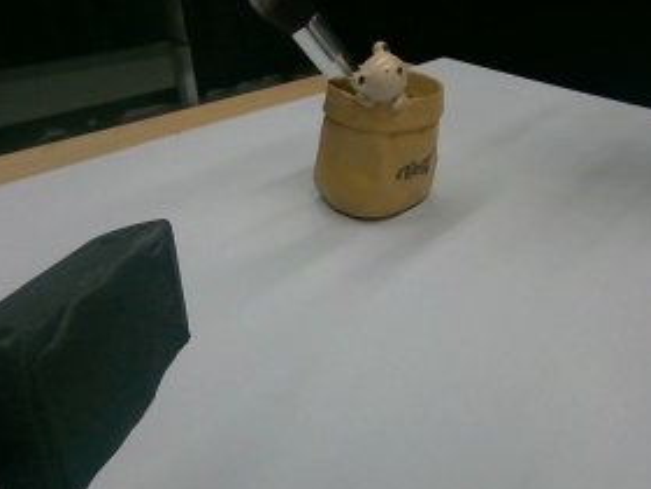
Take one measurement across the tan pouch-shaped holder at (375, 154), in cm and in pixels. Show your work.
Actual span ≈ 7.4 cm
Opposite edges: (321, 136), (436, 150)
Span in the image = √((436 − 321)² + (150 − 136)²) = 116 px
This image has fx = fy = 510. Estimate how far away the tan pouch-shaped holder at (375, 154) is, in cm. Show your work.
Distance = focal length × actual span ÷ span in the image = 510 × 7.4 ÷ 116 = 32.5 cm
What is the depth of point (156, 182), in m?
0.361
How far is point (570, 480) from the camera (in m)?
0.189
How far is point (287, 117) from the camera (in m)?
0.480
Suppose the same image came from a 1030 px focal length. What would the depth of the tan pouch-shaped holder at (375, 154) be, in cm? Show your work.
Distance = focal length × actual span ÷ span in the image = 1030 × 7.4 ÷ 116 = 65.7 cm
